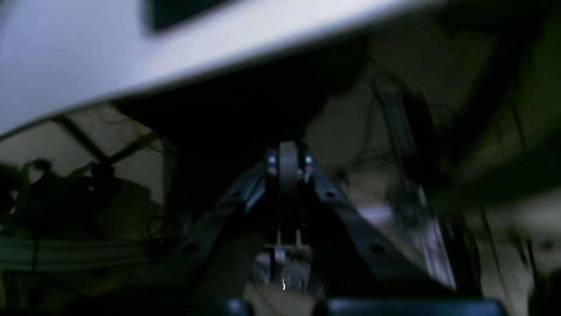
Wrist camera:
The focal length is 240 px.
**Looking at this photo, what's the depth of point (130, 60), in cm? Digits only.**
20.1

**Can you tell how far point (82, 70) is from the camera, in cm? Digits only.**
21.7

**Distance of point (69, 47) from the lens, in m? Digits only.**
0.232

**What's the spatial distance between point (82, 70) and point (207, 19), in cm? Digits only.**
13.2

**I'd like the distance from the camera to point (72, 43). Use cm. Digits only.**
23.2

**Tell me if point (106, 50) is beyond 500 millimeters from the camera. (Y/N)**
N

